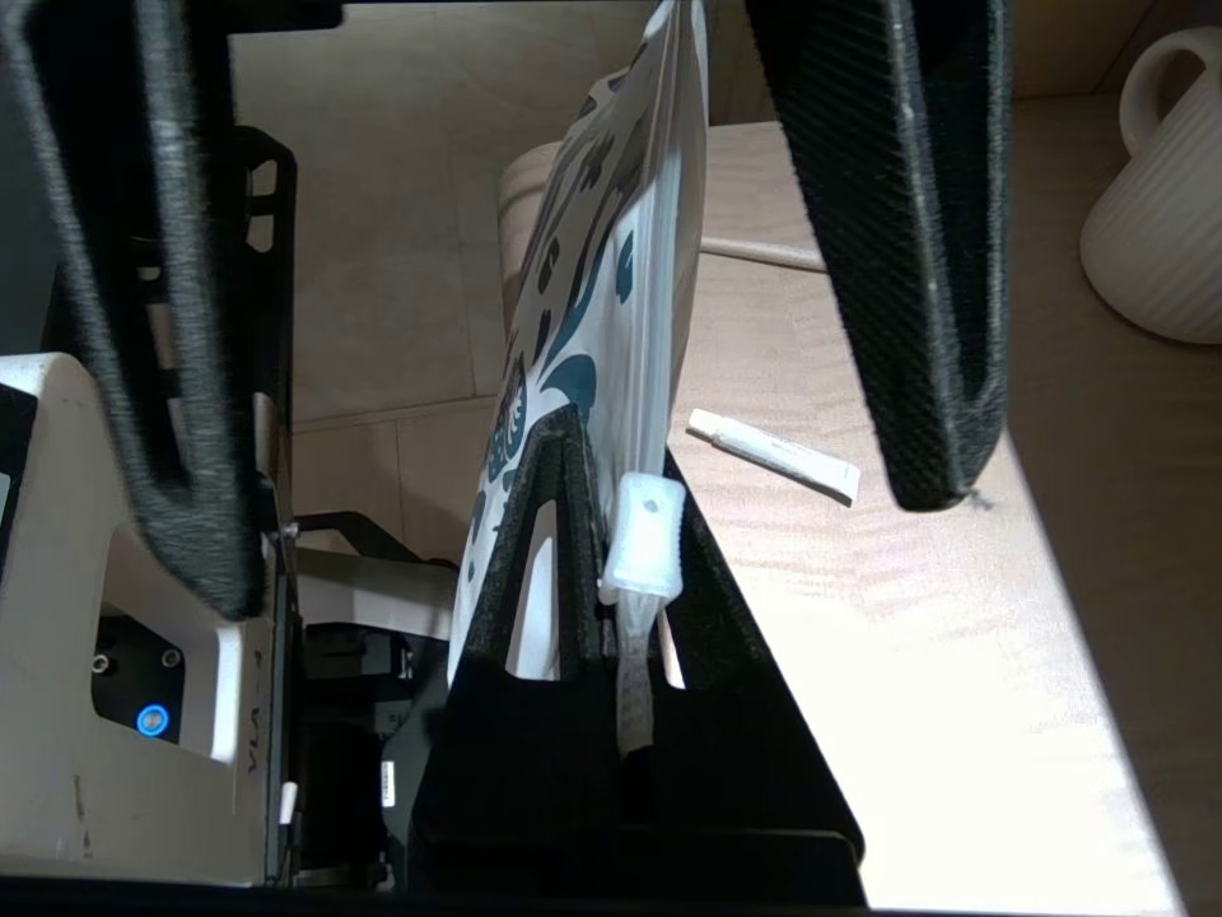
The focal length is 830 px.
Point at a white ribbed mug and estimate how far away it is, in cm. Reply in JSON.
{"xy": [1206, 246], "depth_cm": 33.3}
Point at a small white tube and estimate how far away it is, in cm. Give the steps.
Pixel: (736, 437)
Edges: (692, 414), (857, 488)
Size in the image = √((857 - 692)² + (488 - 414)²) = 181 px
True size ≈ 7.5 cm
Depth = focal length · true size / size in the image = 830 · 7.5 / 181 = 34.4 cm
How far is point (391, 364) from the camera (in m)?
1.29
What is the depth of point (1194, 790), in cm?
29.6
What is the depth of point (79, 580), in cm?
24.6
